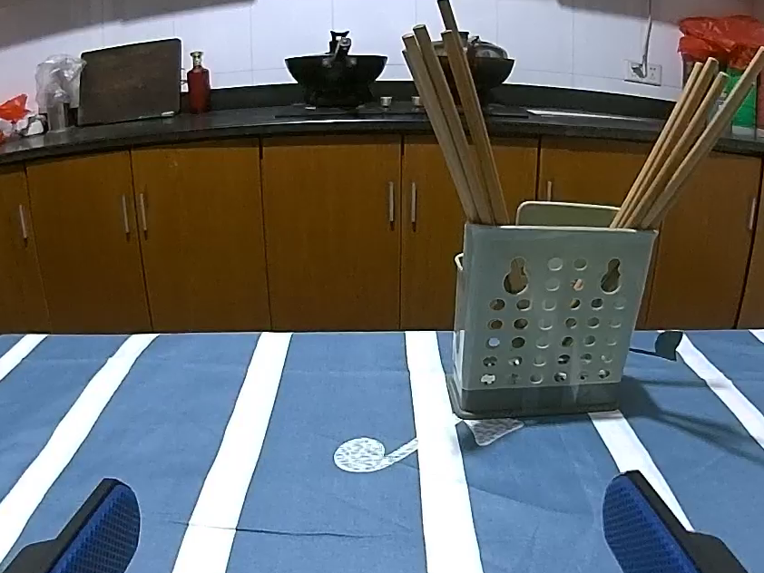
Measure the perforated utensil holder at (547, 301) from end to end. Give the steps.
Actual size: about 15.6 cm
Edge pixels: (545, 414), (558, 204)
Size in pixels = sqrt((558 - 545)^2 + (414 - 204)^2) = 210 px
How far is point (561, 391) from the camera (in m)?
0.394
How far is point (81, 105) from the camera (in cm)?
181.9
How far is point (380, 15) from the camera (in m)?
1.811
